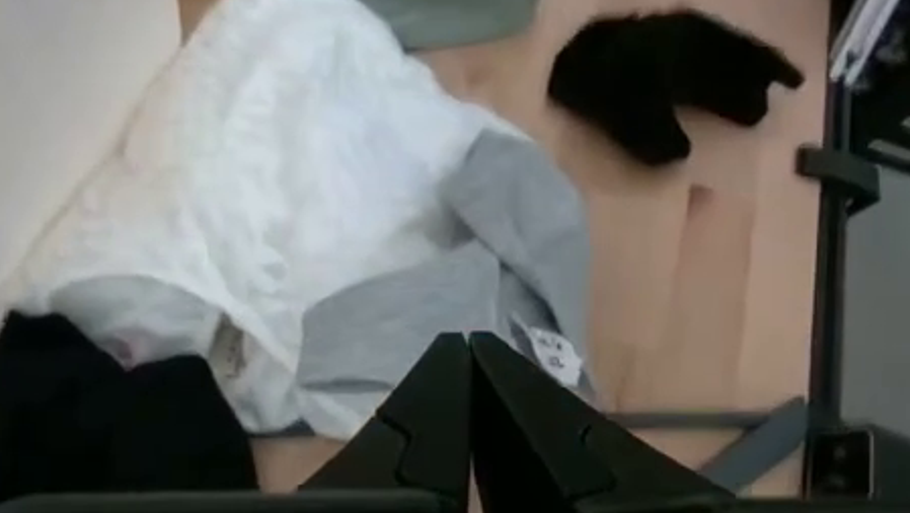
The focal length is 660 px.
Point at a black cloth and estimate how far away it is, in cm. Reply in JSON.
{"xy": [641, 63], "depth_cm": 45.1}
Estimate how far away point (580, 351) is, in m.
0.33
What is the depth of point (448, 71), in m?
0.48
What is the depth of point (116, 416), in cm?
30.6
